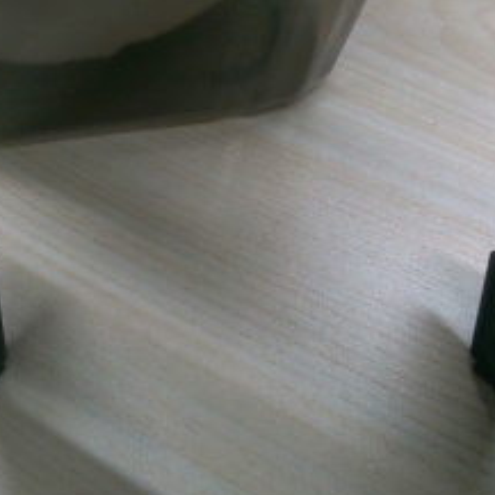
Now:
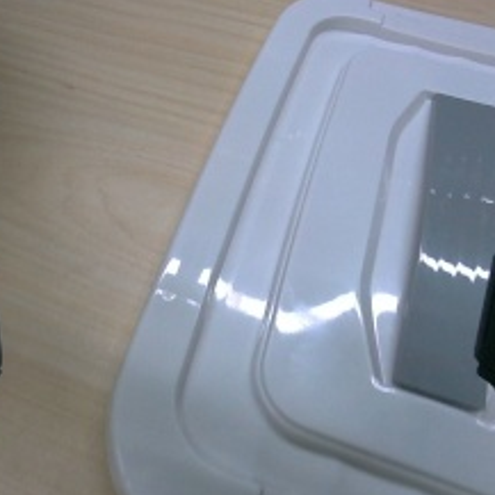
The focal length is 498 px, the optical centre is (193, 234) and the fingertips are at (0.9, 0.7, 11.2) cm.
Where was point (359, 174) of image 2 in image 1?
out of view
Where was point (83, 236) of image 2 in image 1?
[479, 74]
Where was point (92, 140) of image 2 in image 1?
out of view
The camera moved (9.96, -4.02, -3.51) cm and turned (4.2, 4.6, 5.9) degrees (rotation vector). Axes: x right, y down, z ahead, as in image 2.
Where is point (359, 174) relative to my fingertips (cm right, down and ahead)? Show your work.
In image 1: out of view, so can't triangulate
Estimated depth ~ 18.4 cm
Right of the camera = (x - centre x) * depth / focal length = (359 - 193) * 18.4 / 498 = 6.1 cm
Down from the camera = (y - centre y) * depth / focal length = (174 - 234) * 18.4 / 498 = -2.2 cm
From the fingertips = (right, down, depth) - fingertips = (6.1, -2.2, 18.4) - (0.9, 0.7, 11.2) = (5.2, -2.9, 7.2) cm
If I closed now, would that point be between the fingertips? no
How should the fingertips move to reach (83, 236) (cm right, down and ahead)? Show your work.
In image 1: (479, 74)
Lens distortion: small
Corrected for the turn = (479, 74) rotated by (-4.2, -4.6, -5.9) degrees = (408, 94)
Disparity in x = 408 - 83 = 325 px
Pixels from centre = 408 - 193 = 215 px
Depth = (focal length * move right - pixels from centre * move ahead) / disparity = (498 * 9.96 - 215 * (-3.51)) / 325 = (4960.08 - (-754.65)) / 325 = 5714.73 / 325 = 17.6 cm
Right of the camera = (x - centre x) * depth / focal length = (83 - 193) * 17.6 / 498 = -3.9 cm
Down from the camera = (y - centre y) * depth / focal length = (236 - 234) * 17.6 / 498 = 0.1 cm
From the fingertips = (right, down, depth) - fingertips = (-3.9, 0.1, 17.6) - (0.9, 0.7, 11.2) = (-4.8, -0.6, 6.4) cm
If I closed now, would that point be between the fingertips? no
